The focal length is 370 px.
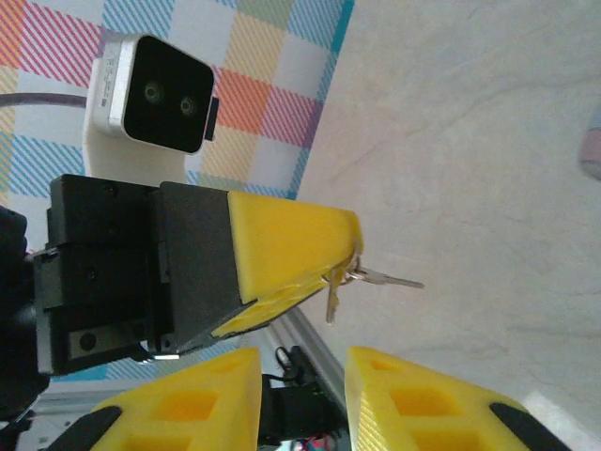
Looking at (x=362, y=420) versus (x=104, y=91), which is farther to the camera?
(x=104, y=91)

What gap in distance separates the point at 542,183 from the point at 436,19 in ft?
0.775

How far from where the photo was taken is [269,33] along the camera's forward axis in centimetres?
59.9

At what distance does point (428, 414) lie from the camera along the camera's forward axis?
7.3cm

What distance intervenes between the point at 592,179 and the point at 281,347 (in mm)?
476

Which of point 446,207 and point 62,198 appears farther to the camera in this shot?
point 446,207

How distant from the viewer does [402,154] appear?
1.388 feet

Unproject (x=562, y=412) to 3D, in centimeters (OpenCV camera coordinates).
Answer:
(17.9, 12.5, 24.6)

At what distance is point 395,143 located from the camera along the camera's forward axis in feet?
1.431

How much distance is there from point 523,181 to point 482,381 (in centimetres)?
16.5

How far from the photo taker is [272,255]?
11.1 cm

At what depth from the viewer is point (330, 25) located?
633mm

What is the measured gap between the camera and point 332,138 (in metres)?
0.566

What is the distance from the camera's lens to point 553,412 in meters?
0.251

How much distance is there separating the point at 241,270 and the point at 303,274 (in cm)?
1.9

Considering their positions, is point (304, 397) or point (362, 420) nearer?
point (362, 420)

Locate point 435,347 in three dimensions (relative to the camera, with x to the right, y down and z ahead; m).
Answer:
(0.130, 0.113, 0.344)
